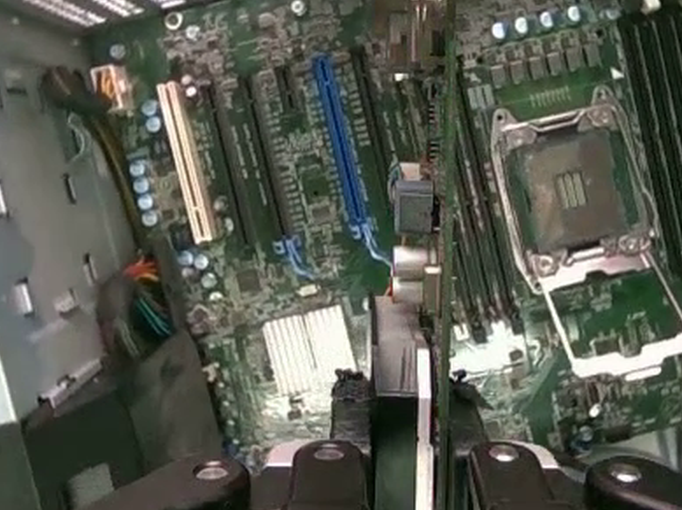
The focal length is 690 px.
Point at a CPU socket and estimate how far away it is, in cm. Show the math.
Pixel: (575, 200)
Edges: (550, 115), (626, 376)
Apparent size = √((626 − 550)² + (376 − 115)²) = 272 px
Physical size ≈ 13.8 cm
Depth = focal length × physical size / apparent size = 690 × 13.8 / 272 = 35.0 cm
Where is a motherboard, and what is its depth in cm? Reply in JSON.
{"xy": [263, 118], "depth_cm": 37.2}
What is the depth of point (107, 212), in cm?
35.2
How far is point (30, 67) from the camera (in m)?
0.30
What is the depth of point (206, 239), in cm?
36.1
